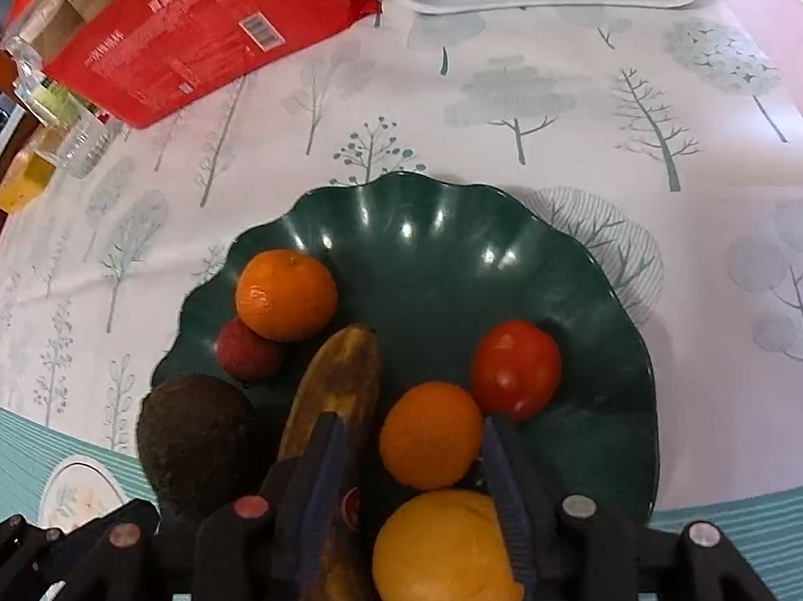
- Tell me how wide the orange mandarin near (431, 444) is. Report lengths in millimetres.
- Maybe 35 millimetres.
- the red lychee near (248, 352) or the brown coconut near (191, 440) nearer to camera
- That would be the brown coconut.
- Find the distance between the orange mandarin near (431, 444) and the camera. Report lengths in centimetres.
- The depth is 13.9 centimetres.
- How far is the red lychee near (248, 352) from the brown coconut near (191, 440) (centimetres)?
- About 5.0 centimetres, straight-line.
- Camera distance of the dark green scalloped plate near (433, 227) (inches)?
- Approximately 7.5 inches.
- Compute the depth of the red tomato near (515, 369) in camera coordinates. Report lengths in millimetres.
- Estimated at 149 millimetres.
